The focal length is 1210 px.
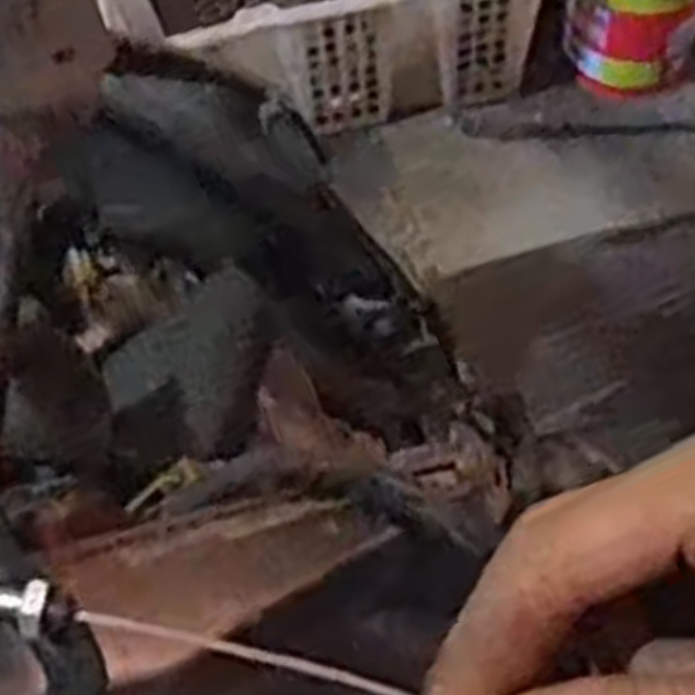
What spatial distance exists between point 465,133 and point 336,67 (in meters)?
0.127

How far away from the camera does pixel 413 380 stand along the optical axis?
59.1 cm

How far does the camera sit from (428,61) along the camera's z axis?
95.8 centimetres

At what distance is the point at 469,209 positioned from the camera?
0.989 meters

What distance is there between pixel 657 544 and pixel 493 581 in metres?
0.031

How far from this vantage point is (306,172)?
1.728 feet

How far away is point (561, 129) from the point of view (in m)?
1.000

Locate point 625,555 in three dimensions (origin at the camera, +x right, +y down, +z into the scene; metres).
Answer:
(0.050, 0.037, 0.229)

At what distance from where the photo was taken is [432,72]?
96.7cm

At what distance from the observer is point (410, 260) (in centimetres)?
93.4

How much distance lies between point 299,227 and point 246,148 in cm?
4.4

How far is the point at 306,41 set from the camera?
91.2cm

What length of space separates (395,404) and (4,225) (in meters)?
0.326

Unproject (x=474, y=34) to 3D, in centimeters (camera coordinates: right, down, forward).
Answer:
(10.0, -24.5, 92.8)

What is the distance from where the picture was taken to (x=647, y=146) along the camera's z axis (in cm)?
99.5

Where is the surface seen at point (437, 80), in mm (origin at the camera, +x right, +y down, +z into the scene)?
(74, -218, 974)
